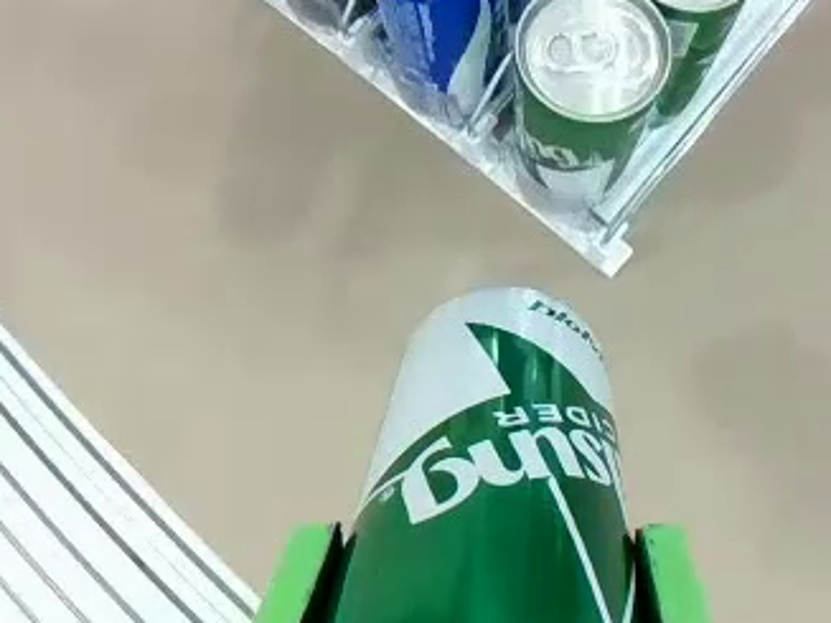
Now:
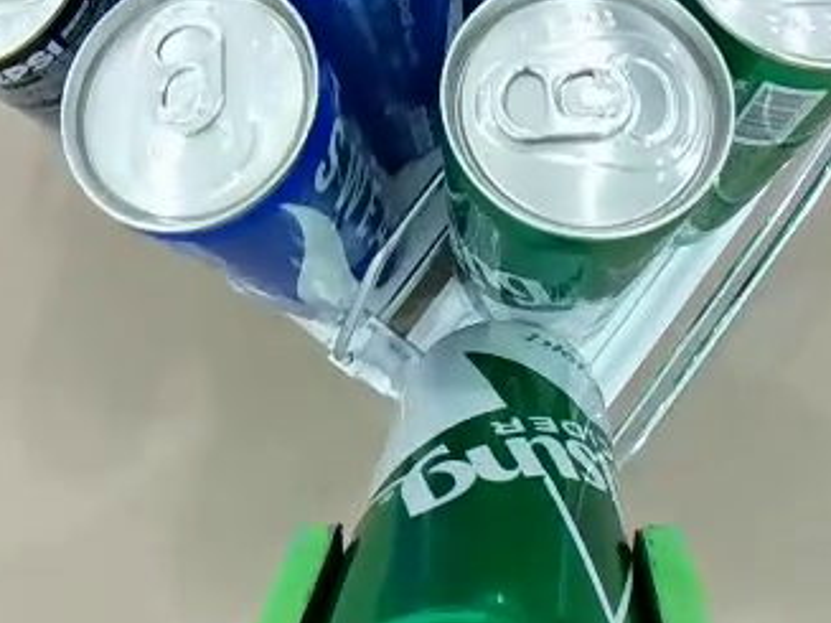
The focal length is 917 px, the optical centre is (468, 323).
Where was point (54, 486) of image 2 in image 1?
[231, 238]
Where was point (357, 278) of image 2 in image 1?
[484, 82]
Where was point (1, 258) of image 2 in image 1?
[201, 78]
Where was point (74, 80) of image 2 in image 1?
out of view
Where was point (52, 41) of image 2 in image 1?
out of view
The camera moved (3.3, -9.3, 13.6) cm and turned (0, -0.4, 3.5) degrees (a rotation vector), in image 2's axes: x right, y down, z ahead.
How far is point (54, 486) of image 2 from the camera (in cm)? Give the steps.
In image 1: (231, 238)
Lens distortion: too large to triangulate
Depth by eye ≈ 30.3 cm
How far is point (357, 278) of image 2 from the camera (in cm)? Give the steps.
In image 1: (484, 82)
Lens distortion: small
Corrected for the turn = (484, 82) rotated by (0, 0.4, -3.5) degrees = (476, 81)
Parallax in y = 81 − 278 = -197 px
Pixels from centre = 81 − 323 = -242 px
Depth = (focal length × move down − pixels from centre × move ahead) / parallax = (917 × (-9.3) − (-242) × 13.6) / (-197) = (-8528.1 − (-3291.2)) / (-197) = -5236.9 / (-197) = 26.6 cm
